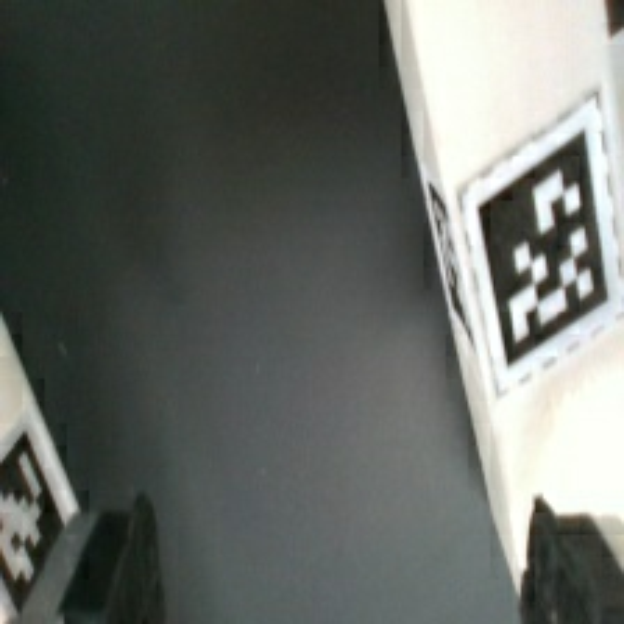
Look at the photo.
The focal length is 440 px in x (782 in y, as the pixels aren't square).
Would you say the spot at pixel (171, 544) lies more than 0.2 m from where the camera is? Format: JSON -> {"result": false}
From this vantage point, how far off is the spot at pixel (154, 316), in meters? Format: JSON -> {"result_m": 0.118}
In this image, which is closer: the spot at pixel (101, 597) or the spot at pixel (310, 371)? Format: JSON -> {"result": "spot at pixel (101, 597)"}
For the log: distance between the spot at pixel (45, 477) and the spot at pixel (171, 544), in meters? Format: JSON -> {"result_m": 0.035}
